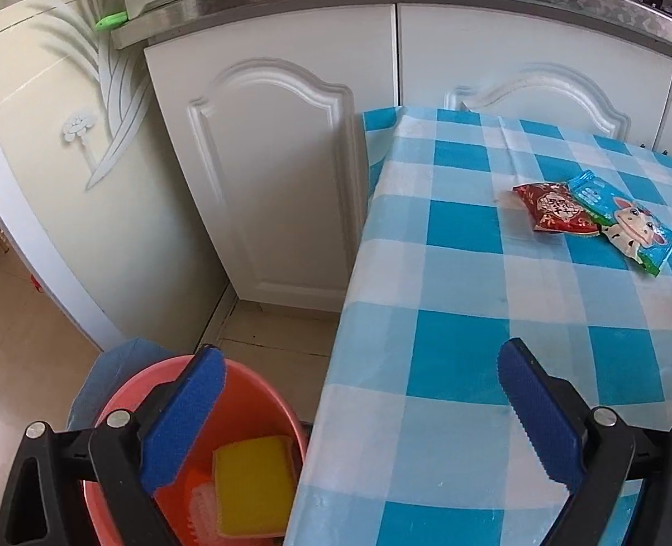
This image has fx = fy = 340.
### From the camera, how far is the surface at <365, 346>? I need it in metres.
Approx. 0.188 m

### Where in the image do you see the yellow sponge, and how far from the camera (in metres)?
<253, 485>, 0.298 m

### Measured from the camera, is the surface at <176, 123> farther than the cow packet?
Yes

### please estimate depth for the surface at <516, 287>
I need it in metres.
Approx. 0.202 m

